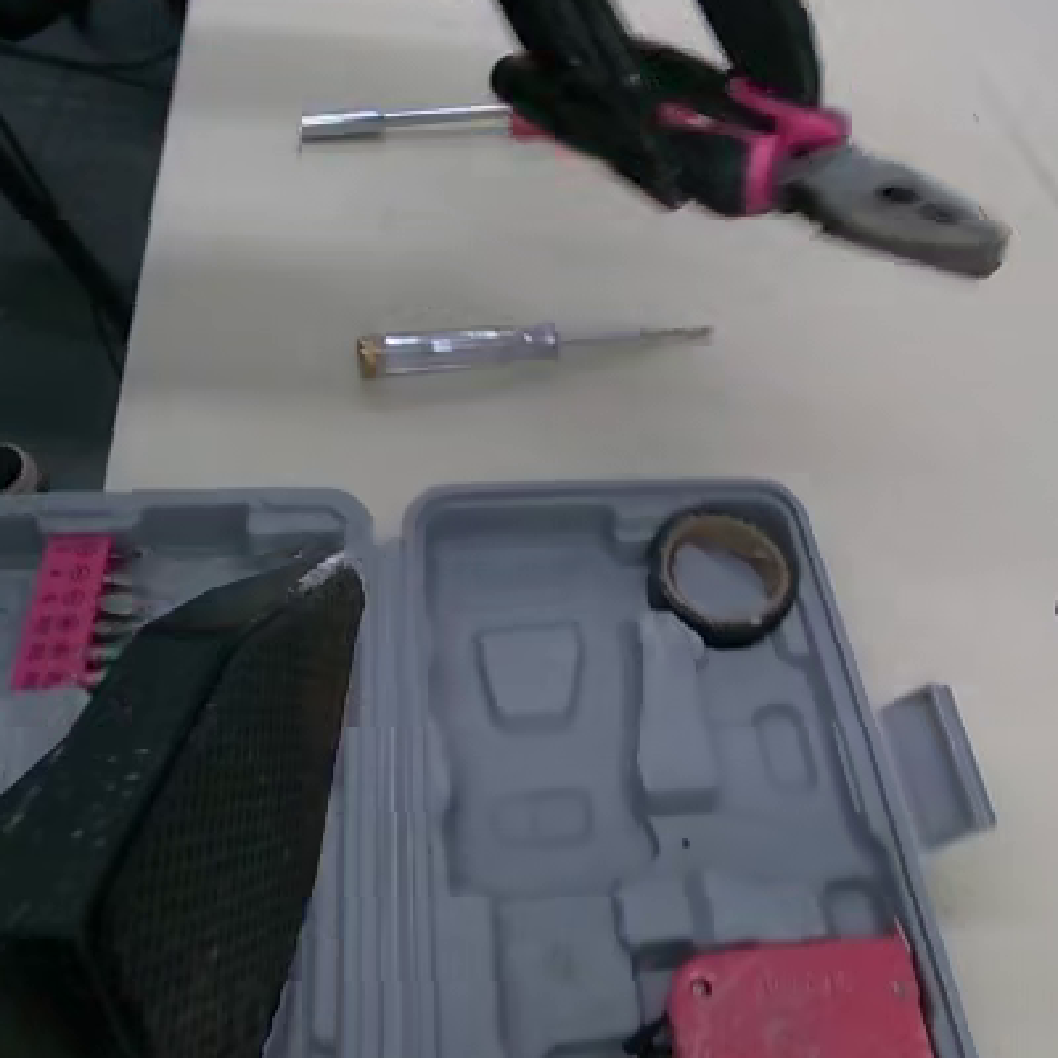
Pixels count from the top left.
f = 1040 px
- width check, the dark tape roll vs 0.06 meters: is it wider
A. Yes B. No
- B. No
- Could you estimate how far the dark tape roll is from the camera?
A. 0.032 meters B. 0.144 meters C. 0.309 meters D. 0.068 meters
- C. 0.309 meters
